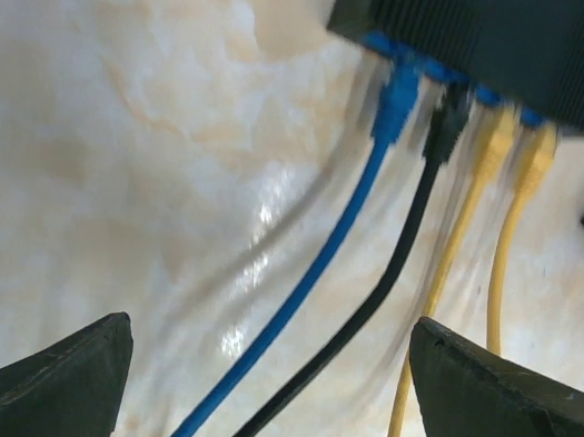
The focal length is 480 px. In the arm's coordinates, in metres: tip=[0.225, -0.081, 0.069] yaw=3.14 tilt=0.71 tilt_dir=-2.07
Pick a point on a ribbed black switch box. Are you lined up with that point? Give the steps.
Ribbed black switch box: pixel (547, 50)
Where the gripper would land if lowered straight down: (214, 281)
Offset right in the picture ≈ 0.135 m
Offset up in the picture ≈ 0.093 m
Picture right, in the arm's axes = (cos(yaw), sin(yaw)) = (cos(3.14), sin(3.14)) = (-1.000, 0.002)
Picture up, in the arm's axes = (-sin(yaw), cos(yaw)) = (-0.002, -1.000)
Move = offset right * picture right + offset up * picture up = 0.135 * (-1.000, 0.002) + 0.093 * (-0.002, -1.000) = (-0.135, -0.093) m
Target = tip + move = (0.225, -0.081) + (-0.135, -0.093) = (0.090, -0.174) m
Distance to move = sqrt((-0.135)^2 + (-0.093)^2) = 0.164 m
Lined up (within 0.02 m)? 0.164 >= 0.02, so no
